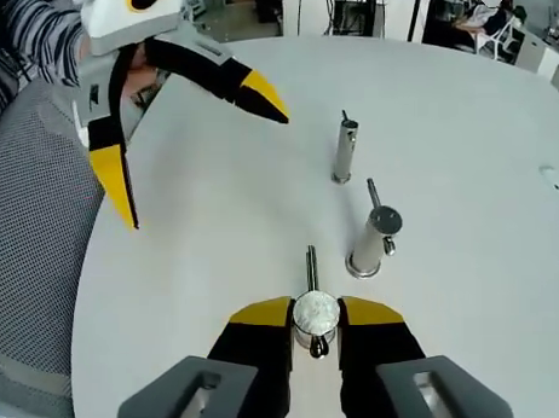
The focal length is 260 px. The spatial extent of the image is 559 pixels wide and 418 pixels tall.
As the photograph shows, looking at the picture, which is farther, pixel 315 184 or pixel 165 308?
pixel 315 184

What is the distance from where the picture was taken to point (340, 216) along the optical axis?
0.698ft

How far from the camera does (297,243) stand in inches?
7.95

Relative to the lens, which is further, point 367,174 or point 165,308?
point 367,174

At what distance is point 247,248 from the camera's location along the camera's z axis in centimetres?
20.2

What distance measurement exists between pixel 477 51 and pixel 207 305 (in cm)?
262.0

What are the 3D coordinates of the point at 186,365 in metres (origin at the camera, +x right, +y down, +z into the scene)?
(-0.027, 0.045, 0.060)

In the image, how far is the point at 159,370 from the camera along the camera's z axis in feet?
0.482

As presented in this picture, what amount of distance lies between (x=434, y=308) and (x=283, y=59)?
17.14 inches

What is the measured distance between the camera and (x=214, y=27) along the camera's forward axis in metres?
2.886

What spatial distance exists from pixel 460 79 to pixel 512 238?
0.363 meters

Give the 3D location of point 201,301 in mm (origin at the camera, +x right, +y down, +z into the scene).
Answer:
(-59, 70, 179)

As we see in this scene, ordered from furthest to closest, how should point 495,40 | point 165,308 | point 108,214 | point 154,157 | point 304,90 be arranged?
point 495,40 > point 304,90 > point 154,157 > point 108,214 > point 165,308

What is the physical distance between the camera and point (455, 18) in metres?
1.360

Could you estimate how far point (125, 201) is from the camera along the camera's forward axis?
5.24 inches

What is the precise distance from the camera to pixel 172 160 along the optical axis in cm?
26.8

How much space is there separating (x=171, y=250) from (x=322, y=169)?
159 millimetres

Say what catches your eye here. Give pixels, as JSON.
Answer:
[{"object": "cotter pin", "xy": [311, 265]}]
